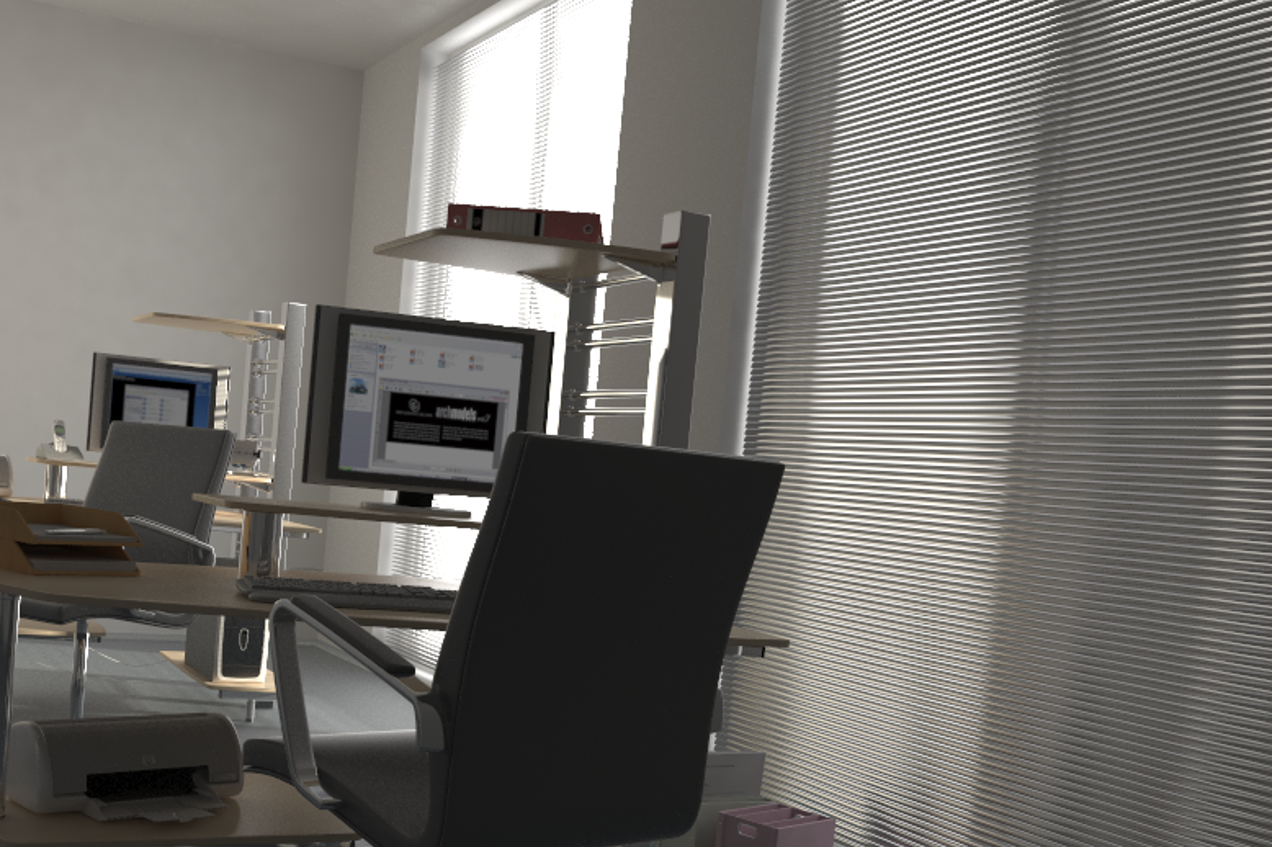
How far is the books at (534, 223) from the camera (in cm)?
315.7
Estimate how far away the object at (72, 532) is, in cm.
273.7
